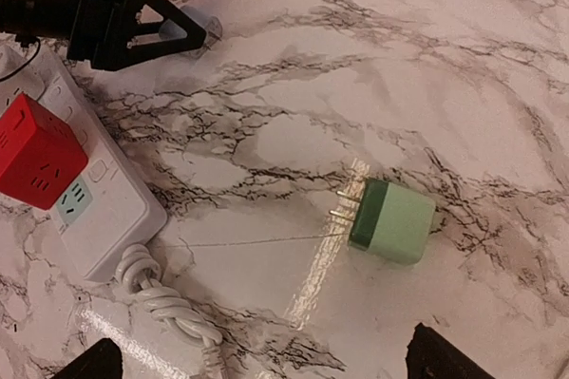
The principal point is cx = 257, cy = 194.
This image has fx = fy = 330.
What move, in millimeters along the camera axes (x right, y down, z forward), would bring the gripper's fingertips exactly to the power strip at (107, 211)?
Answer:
[-107, -40, 122]
